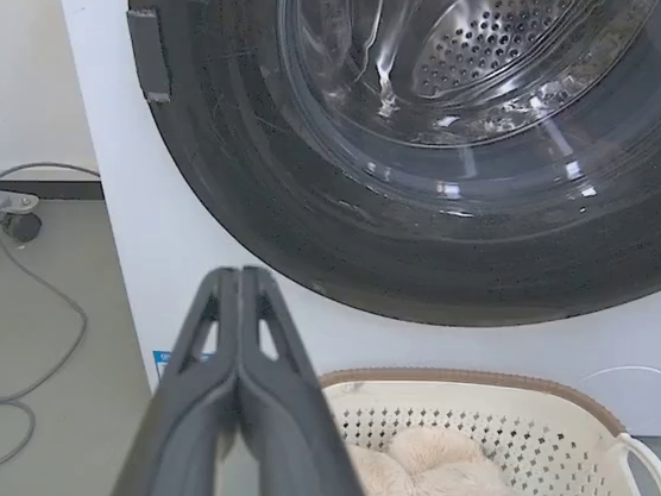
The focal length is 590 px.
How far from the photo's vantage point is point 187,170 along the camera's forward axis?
43.1 centimetres

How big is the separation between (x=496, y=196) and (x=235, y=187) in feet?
0.699

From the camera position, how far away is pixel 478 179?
19.90 inches

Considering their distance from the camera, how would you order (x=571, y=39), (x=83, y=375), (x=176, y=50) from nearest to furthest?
(x=176, y=50) < (x=571, y=39) < (x=83, y=375)

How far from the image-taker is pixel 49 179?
3.585ft

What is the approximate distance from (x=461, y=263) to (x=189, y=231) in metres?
0.230

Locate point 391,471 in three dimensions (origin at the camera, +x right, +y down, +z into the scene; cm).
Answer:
(5.2, 19.9, 52.7)

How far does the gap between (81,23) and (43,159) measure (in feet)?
2.567

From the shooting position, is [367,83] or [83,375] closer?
[367,83]

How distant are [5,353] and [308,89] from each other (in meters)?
0.625

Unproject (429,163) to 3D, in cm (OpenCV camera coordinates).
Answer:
(8.0, -7.0, 50.0)

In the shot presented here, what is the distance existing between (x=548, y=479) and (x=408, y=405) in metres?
0.158

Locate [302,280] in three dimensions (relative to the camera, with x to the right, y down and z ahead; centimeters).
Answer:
(-2.5, 2.7, 48.9)

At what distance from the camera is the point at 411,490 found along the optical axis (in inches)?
20.23

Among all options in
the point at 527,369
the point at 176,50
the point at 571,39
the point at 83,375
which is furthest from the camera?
the point at 83,375

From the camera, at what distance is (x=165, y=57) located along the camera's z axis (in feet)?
1.238

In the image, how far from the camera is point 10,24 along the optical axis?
2.988 feet

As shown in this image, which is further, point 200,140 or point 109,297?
point 109,297

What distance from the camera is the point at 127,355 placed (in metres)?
0.791

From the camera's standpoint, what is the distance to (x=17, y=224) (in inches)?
39.38

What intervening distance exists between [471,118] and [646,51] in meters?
0.128

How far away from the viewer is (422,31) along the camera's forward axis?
45.2 centimetres

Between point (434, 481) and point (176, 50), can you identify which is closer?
point (176, 50)
